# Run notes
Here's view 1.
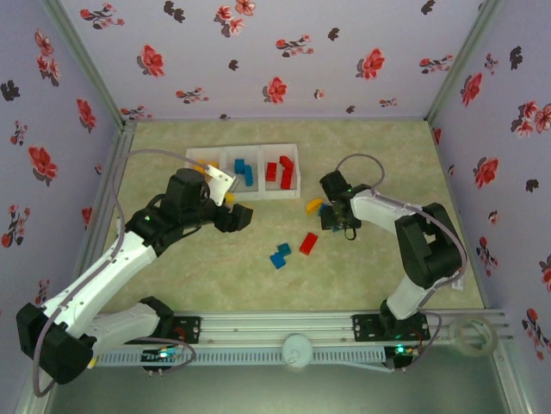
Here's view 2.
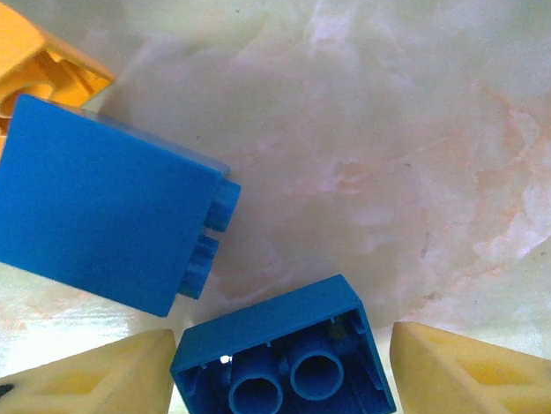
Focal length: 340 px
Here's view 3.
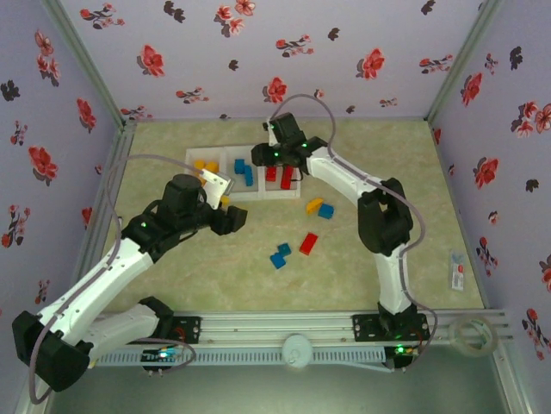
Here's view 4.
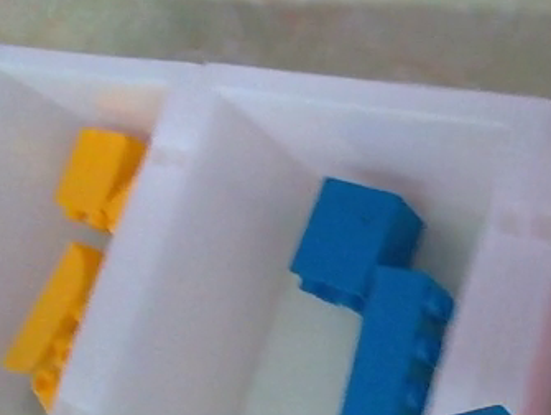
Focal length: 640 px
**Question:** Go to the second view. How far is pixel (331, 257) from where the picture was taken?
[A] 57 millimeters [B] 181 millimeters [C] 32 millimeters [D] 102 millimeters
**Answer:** [D] 102 millimeters

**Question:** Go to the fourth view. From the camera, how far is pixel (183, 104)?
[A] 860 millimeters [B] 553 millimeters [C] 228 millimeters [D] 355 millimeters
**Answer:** [C] 228 millimeters

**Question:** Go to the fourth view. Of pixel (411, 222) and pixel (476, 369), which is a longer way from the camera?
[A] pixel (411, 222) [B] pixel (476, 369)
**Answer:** [A] pixel (411, 222)

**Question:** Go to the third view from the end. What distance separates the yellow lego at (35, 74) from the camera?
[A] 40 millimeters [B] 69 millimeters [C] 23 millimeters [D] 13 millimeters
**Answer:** [B] 69 millimeters

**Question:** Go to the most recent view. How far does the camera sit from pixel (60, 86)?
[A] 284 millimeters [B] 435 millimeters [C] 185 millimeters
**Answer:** [A] 284 millimeters

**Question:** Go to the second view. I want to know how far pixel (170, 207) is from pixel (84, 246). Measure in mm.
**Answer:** 18 millimeters

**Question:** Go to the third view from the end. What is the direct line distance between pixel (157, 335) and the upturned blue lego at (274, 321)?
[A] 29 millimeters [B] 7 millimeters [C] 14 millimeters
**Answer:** [A] 29 millimeters

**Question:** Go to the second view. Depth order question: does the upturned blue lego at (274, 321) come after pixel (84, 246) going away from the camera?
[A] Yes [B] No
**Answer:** [A] Yes

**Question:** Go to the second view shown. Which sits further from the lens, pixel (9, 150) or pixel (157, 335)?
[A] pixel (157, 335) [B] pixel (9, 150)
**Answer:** [A] pixel (157, 335)

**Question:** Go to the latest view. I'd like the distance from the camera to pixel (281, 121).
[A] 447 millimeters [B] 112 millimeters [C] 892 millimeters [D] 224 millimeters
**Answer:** [D] 224 millimeters

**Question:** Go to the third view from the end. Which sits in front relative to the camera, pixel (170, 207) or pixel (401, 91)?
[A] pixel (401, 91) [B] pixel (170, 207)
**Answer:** [B] pixel (170, 207)

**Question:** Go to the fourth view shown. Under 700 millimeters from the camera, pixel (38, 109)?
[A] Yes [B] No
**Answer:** [A] Yes

